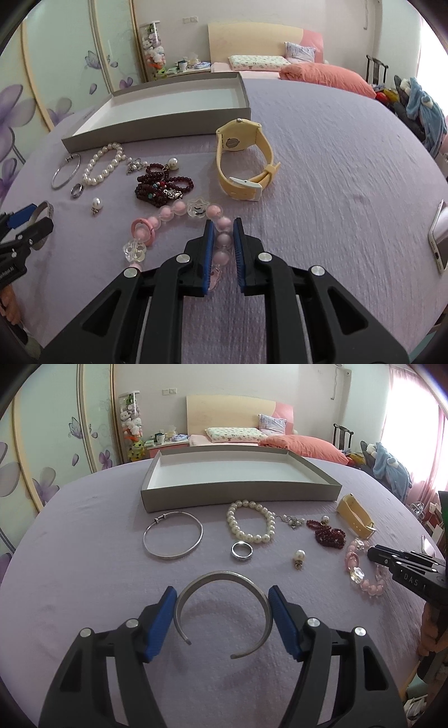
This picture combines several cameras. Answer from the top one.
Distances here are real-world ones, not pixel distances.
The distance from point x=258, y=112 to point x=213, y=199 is 17 centimetres.
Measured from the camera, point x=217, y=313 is 9 centimetres away.
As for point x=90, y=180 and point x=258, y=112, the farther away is point x=258, y=112.
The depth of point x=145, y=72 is 177 centimetres.
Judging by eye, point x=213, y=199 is 15 centimetres from the camera.
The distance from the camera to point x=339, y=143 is 20 centimetres.
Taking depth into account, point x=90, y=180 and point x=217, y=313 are 20 centimetres apart.
